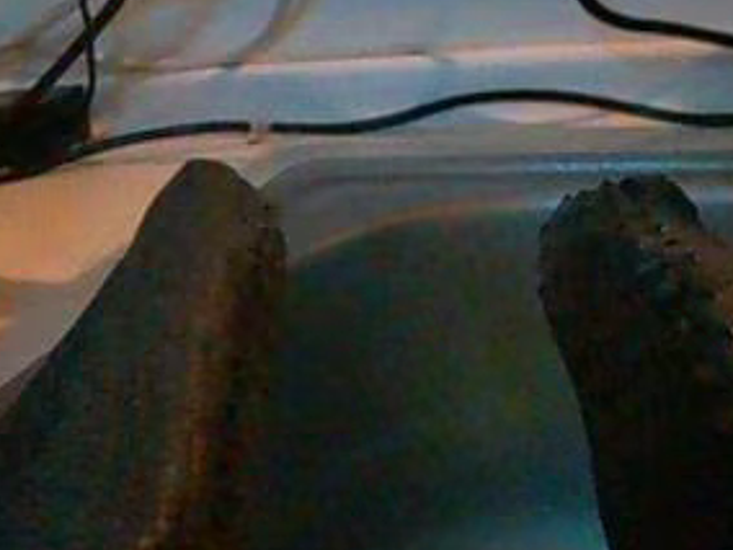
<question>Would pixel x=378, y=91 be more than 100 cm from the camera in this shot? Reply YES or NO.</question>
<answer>NO</answer>
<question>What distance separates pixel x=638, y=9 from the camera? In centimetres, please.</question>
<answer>45.9 cm</answer>
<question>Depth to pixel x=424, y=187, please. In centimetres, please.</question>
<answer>42.8 cm</answer>
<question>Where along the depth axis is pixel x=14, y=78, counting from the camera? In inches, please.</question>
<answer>22.2 in</answer>
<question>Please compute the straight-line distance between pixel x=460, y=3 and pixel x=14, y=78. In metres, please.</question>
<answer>0.253 m</answer>
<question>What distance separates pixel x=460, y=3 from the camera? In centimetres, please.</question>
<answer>49.1 cm</answer>
